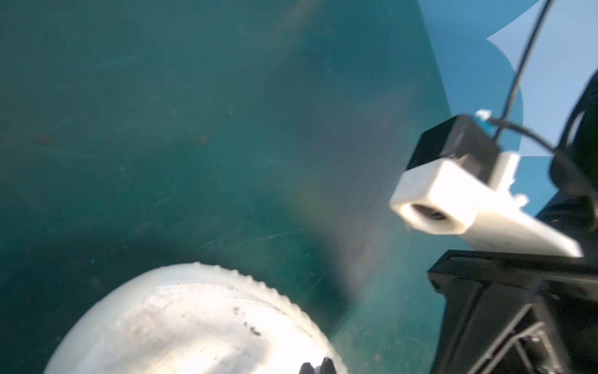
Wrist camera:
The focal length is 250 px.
how far away is pixel (228, 352) from the camera in this shot
Answer in centimeters. Just the number.
9.2
Give the 3D distance separating pixel (276, 204) and pixel (228, 352). Answer in centimeters. Just the number.
8.3
How far is pixel (221, 177) located from pixel (481, 125) (centimeters)? Just the number.
13.5
